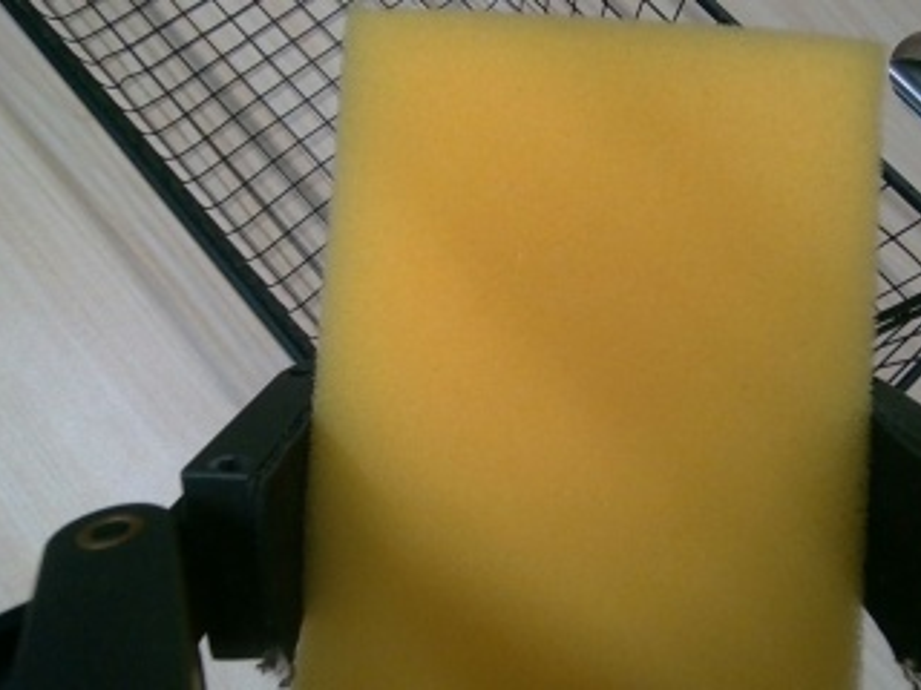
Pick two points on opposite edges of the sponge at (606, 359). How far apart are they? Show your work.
True size ≈ 6.5 cm
Edge pixels: (321, 348), (868, 370)
Apparent size = sqrt((868 - 321)^2 + (370 - 348)^2) = 547 px
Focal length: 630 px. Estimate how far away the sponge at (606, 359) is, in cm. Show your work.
Distance = focal length * true size / apparent size = 630 * 6.5 / 547 = 7.5 cm
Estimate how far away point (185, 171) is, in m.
0.236
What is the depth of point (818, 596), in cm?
7.3
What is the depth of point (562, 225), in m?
0.070
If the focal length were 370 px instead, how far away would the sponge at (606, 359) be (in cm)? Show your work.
Distance = focal length * true size / apparent size = 370 * 6.5 / 547 = 4.4 cm
